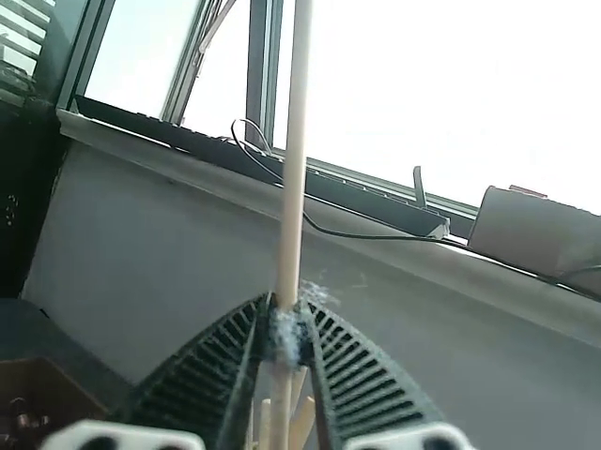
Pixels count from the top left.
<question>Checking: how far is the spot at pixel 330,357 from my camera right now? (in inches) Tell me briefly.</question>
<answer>That's 3.9 inches.</answer>
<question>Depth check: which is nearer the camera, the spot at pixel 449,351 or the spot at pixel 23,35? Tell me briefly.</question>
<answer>The spot at pixel 449,351, by the look of it.</answer>
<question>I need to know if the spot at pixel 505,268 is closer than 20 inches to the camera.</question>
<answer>Yes.</answer>
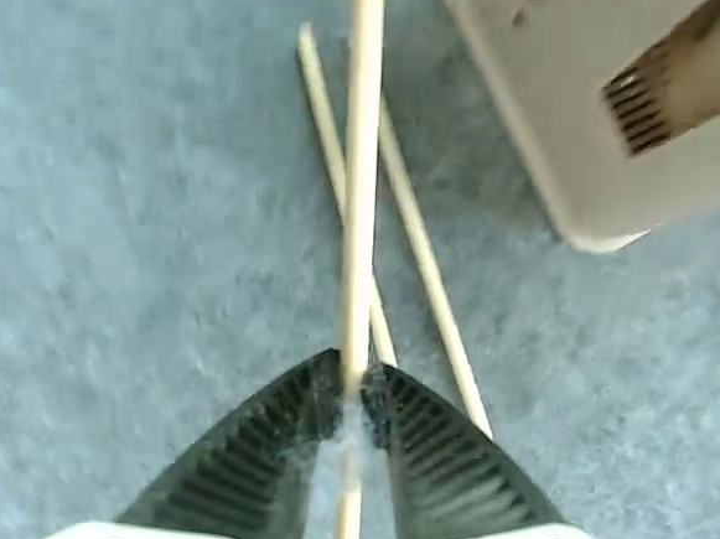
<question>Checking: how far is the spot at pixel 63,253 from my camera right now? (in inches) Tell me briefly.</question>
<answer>That's 8.0 inches.</answer>
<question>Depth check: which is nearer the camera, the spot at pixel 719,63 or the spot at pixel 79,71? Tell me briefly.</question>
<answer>The spot at pixel 719,63, by the look of it.</answer>
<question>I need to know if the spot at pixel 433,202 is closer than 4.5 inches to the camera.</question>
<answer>No.</answer>
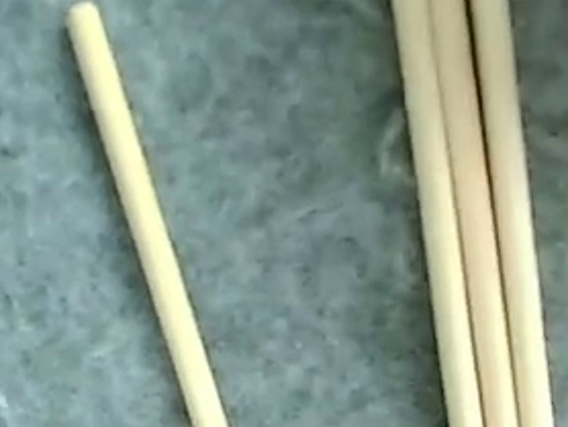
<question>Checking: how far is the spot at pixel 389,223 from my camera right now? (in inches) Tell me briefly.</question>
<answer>That's 6.5 inches.</answer>
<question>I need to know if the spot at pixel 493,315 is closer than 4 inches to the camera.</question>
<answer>No.</answer>
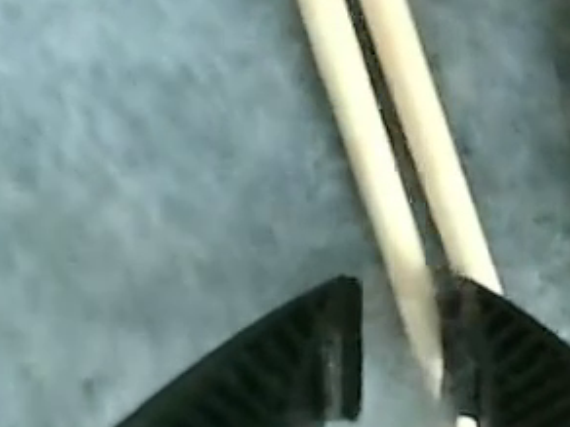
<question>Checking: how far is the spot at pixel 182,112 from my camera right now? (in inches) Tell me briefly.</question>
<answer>That's 4.8 inches.</answer>
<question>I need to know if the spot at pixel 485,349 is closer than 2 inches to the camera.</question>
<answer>No.</answer>
